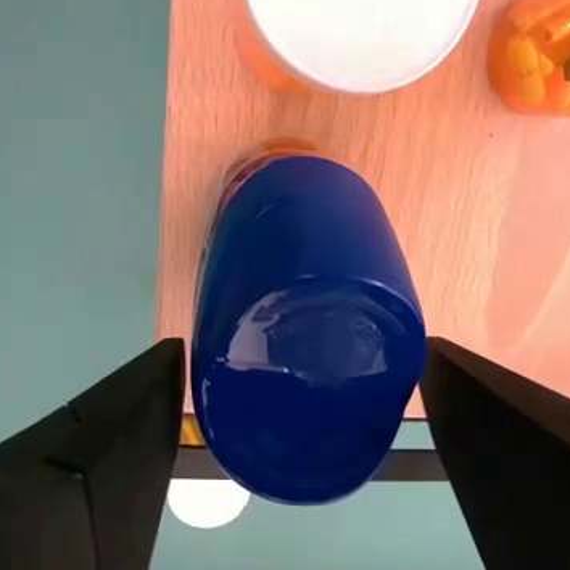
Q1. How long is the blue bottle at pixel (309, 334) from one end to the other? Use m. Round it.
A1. 0.08 m

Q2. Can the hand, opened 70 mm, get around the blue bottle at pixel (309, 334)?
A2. yes

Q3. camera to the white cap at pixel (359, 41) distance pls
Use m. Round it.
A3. 0.10 m

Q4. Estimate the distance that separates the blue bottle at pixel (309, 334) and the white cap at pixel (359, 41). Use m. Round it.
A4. 0.06 m

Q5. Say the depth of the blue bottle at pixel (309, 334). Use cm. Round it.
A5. 9 cm

